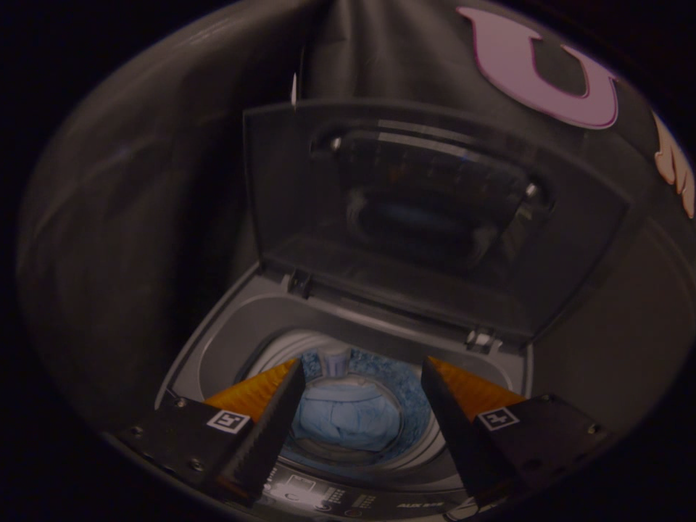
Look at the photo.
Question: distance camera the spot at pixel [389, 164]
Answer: 0.175 meters

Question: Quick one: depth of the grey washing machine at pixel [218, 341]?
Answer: 0.226 meters

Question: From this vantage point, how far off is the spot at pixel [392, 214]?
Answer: 0.201 meters

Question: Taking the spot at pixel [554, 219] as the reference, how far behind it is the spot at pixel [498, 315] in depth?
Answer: 0.074 meters

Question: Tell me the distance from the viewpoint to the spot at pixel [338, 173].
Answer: 0.196 meters

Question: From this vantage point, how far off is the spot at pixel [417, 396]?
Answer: 0.222 meters

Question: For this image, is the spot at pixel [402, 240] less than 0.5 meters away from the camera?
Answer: yes

